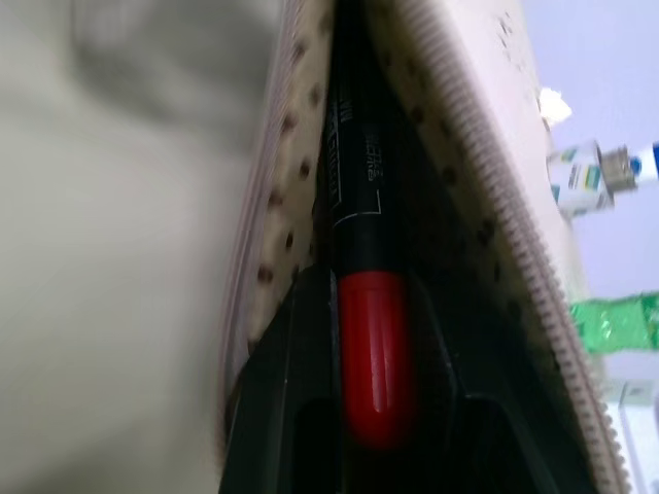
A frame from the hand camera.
### Along the viewing direction, how far away is the red marker at <371, 351>?
Close to 7.6 cm.

### From the camera, how far is the spot at <359, 261>?
Approximately 8.5 cm.

### What distance is the spot at <253, 269> from the camera at?
That's 8.0 cm.

### Farther one, the spot at <300, 285> or the spot at <54, 42>?
The spot at <54, 42>, by depth.

